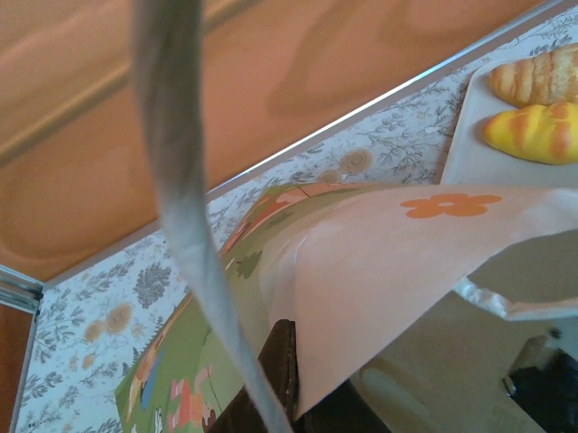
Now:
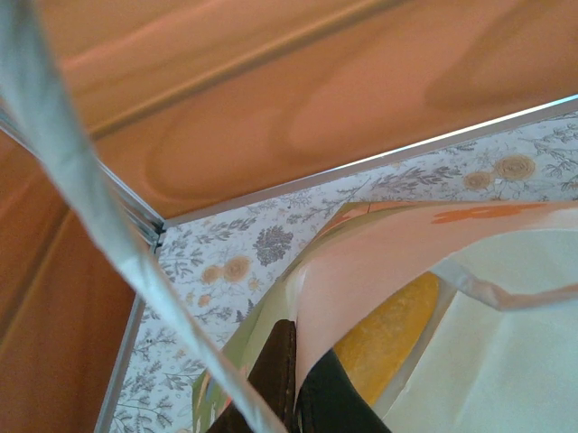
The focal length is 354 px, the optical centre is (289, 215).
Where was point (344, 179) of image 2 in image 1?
[213, 202]
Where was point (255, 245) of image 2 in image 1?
[135, 289]
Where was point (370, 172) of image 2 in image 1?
[236, 190]
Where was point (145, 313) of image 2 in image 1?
[25, 394]
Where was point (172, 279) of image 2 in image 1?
[53, 347]
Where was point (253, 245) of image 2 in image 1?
[133, 289]
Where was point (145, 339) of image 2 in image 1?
[27, 424]
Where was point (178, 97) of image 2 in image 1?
[11, 154]
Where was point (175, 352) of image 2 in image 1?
[61, 428]
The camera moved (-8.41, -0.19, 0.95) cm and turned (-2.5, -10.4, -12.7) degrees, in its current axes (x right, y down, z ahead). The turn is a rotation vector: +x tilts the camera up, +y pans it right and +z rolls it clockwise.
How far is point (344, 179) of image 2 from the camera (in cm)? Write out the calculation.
Same point in image 1: (213, 202)
Lens distortion: small
Without the rotation = (213, 202) rotated by (2.5, 10.4, 12.7) degrees = (284, 178)
Disparity in x = 284 - 344 = -60 px
Pixels from centre = 284 - 289 = -5 px
Depth = (focal length × move right - pixels from centre × move ahead) / disparity = (354 × (-8.41) - (-5) × 0.95) / (-60) = (-2977.14 - (-4.75)) / (-60) = -2972.39 / (-60) = 49.5 cm
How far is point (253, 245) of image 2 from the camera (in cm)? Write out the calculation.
Same point in image 1: (133, 289)
Lens distortion: small
Without the rotation = (133, 289) rotated by (2.5, 10.4, 12.7) degrees = (195, 242)
Disparity in x = 195 - 253 = -58 px
Pixels from centre = 195 - 289 = -94 px
Depth = (focal length × move right - pixels from centre × move ahead) / disparity = (354 × (-8.41) - (-94) × 0.95) / (-58) = (-2977.14 - (-89.3)) / (-58) = -2887.84 / (-58) = 49.8 cm
